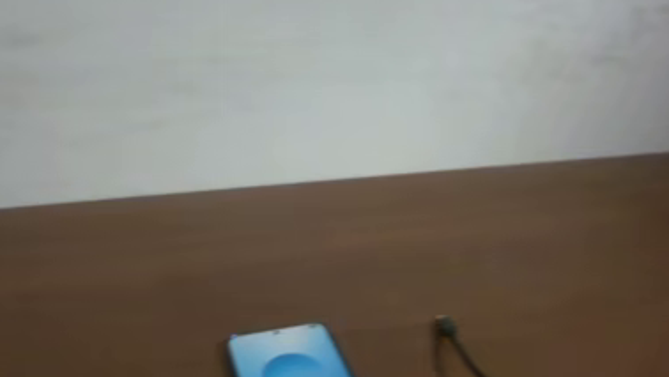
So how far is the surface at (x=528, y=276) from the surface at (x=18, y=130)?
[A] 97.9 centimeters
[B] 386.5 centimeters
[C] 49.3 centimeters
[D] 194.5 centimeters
C
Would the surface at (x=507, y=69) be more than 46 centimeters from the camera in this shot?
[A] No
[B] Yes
B
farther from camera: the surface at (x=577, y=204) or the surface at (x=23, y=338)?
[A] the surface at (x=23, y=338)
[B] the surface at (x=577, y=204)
B
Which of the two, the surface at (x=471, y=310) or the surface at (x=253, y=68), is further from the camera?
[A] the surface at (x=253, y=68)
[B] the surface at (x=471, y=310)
A
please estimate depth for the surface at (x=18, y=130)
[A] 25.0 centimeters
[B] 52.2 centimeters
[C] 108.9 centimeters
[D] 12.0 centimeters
B
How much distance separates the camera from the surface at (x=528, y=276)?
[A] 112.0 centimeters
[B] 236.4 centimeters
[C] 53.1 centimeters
C
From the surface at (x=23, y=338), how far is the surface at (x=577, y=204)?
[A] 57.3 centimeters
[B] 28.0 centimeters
A
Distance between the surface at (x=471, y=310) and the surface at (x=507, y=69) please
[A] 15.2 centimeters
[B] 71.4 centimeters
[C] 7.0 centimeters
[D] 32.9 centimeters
D
